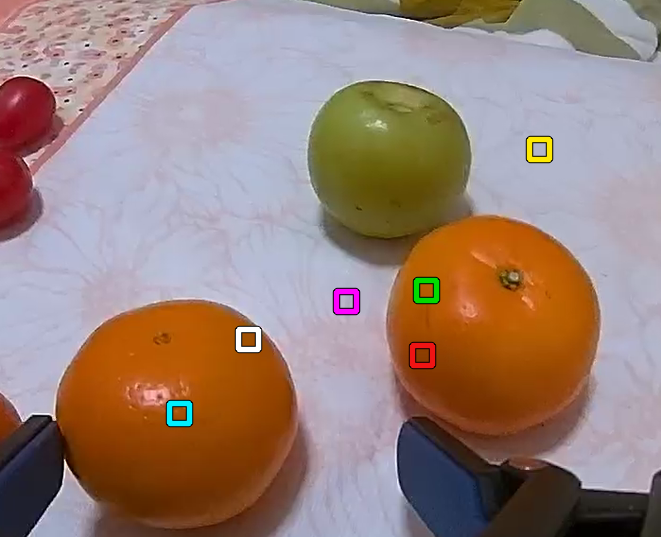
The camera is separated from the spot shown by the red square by one hundred seventy-three millimetres.
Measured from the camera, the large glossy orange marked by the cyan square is one hundred forty-six millimetres away.
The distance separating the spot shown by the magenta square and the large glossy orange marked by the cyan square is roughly eighty-five millimetres.
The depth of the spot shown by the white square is one hundred sixty-three millimetres.
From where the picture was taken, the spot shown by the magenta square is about two hundred twenty millimetres away.
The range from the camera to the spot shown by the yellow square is two hundred sixty-four millimetres.
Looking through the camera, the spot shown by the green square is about one hundred seventy-four millimetres away.
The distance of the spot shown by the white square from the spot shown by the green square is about forty-five millimetres.
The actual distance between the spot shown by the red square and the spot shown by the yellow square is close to one hundred twenty-eight millimetres.
